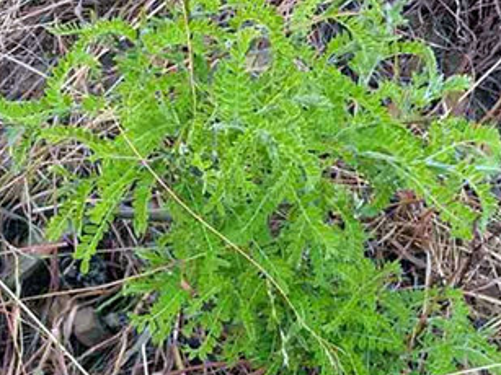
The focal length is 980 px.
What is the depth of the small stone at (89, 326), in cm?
186.2
